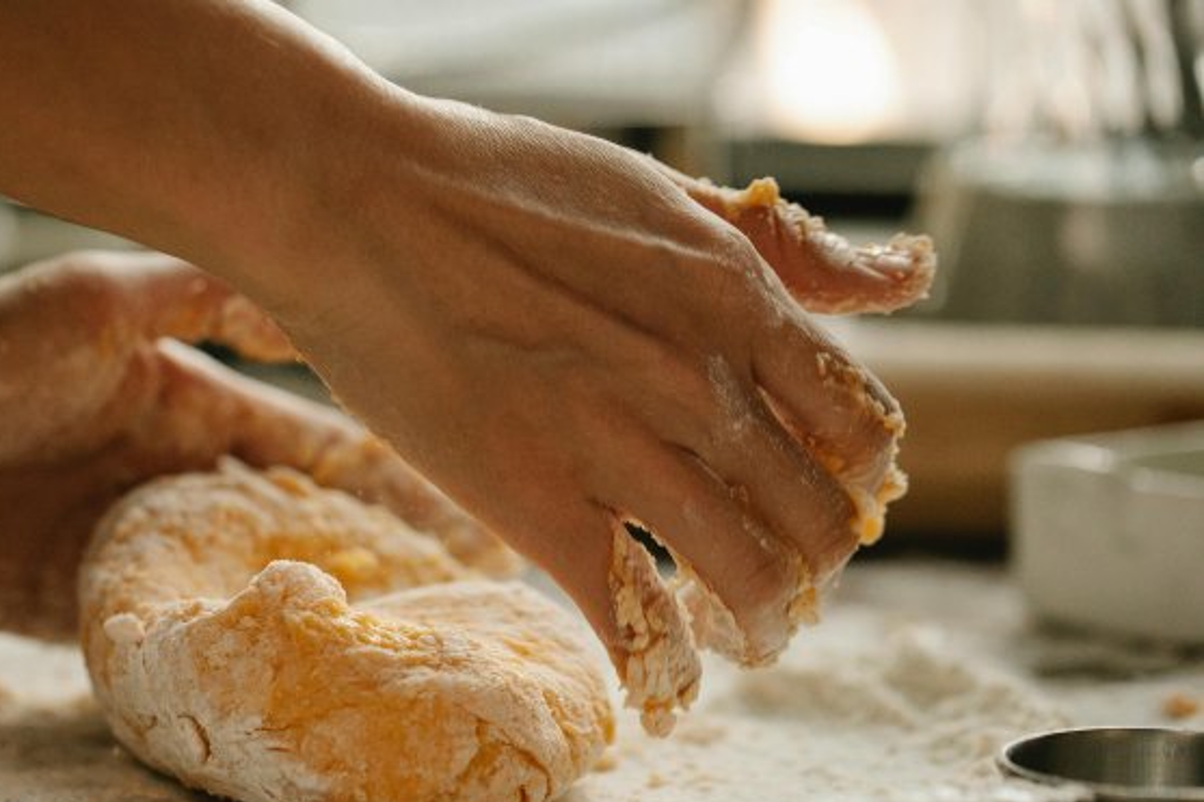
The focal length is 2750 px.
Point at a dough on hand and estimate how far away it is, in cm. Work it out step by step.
Position in the image: (331, 662)
Edge pixels: (81, 576), (595, 753)
Apparent size = √((595 - 81)² + (753 - 576)²) = 544 px
Actual size ≈ 14.0 cm
Depth = focal length × actual size / apparent size = 2750 × 14.0 / 544 = 70.8 cm
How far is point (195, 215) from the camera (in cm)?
65.8
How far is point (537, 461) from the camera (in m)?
0.66
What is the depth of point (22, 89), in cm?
65.1
